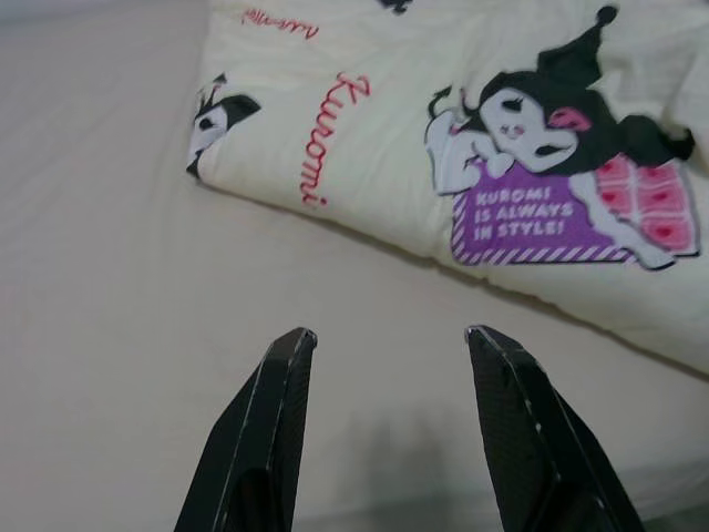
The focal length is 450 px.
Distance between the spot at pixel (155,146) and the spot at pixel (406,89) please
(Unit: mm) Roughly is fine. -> Straight line: 339 mm.
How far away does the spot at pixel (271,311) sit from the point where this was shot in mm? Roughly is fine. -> Around 431 mm.
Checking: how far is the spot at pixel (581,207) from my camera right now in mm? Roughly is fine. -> 343 mm.
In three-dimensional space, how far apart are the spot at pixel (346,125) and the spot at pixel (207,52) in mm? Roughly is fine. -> Just about 323 mm.
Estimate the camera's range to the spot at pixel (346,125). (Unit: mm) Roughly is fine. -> It's 434 mm away.
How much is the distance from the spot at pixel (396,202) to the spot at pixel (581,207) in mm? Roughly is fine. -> Best guess: 147 mm.
